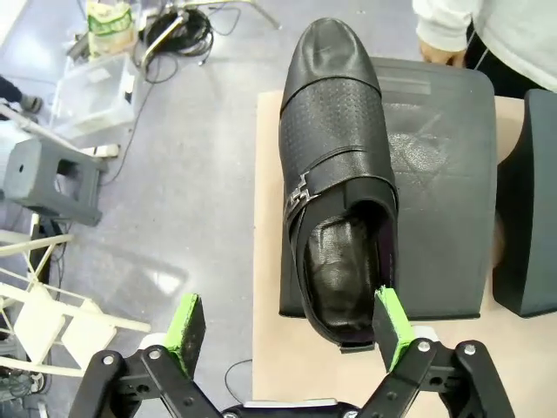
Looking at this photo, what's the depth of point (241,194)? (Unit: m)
1.273 m.
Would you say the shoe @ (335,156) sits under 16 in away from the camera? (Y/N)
Y.
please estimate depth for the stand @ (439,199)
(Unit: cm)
26.4 cm.
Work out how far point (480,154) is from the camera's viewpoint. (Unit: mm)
253 mm.
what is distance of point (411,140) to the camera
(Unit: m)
0.263 m.
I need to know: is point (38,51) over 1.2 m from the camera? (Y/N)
Y.
